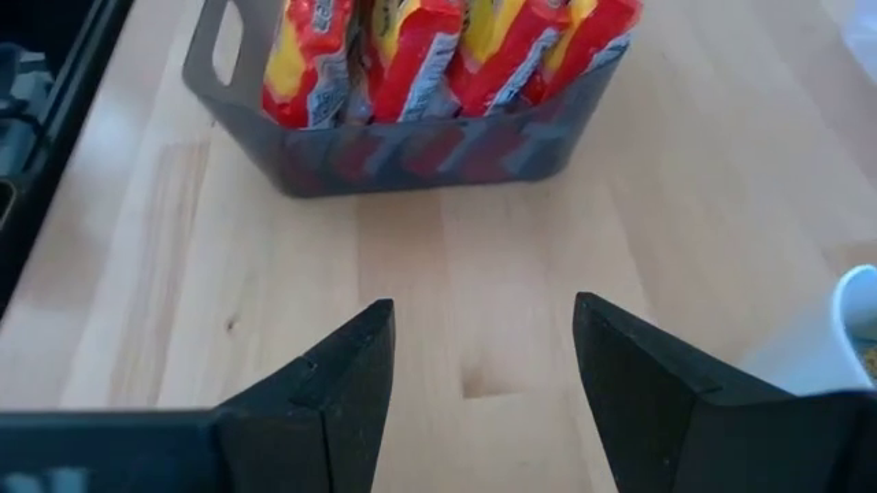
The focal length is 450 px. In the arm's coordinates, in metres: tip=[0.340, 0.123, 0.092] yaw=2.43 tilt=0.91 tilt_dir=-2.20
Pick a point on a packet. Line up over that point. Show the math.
Packet: at (306, 82)
Going straight down, the gripper lands at: (486, 403)
Offset right in the image ≈ -0.068 m
Offset up in the image ≈ 0.114 m
Image right, in the arm's axes = (cos(yaw), sin(yaw)) = (cos(2.43), sin(2.43)) = (-0.757, 0.653)
Image up, in the arm's axes = (-sin(yaw), cos(yaw)) = (-0.653, -0.757)
Move = offset right × image right + offset up × image up = -0.068 × (-0.757, 0.653) + 0.114 × (-0.653, -0.757) = (-0.023, -0.131) m
Goal = tip + move = (0.340, 0.123) + (-0.023, -0.131) = (0.317, -0.008) m
Length of the move = √((-0.023)² + (-0.131)²) = 0.133 m
Lined up before moving (within 0.02 m)? 0.133 ≥ 0.02, so no
